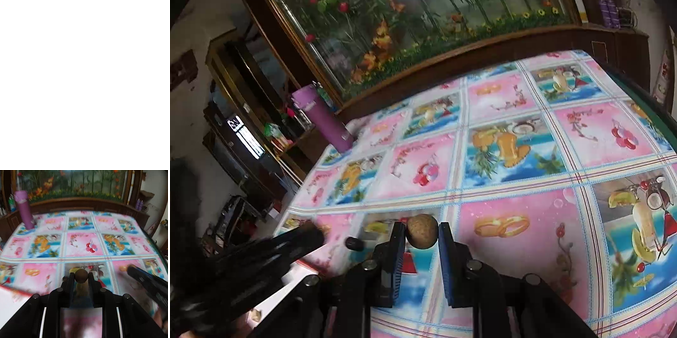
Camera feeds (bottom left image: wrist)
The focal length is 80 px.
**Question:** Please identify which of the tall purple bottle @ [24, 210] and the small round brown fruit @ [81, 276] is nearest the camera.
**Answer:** The small round brown fruit.

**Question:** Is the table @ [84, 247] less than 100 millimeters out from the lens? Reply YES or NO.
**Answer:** NO.

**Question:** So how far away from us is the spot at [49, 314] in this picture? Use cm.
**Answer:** 4.3 centimeters.

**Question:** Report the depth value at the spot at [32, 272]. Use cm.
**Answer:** 19.2 centimeters.

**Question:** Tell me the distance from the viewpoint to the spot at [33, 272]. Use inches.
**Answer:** 7.6 inches.

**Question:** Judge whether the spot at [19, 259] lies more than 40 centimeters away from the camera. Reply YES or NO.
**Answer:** NO.

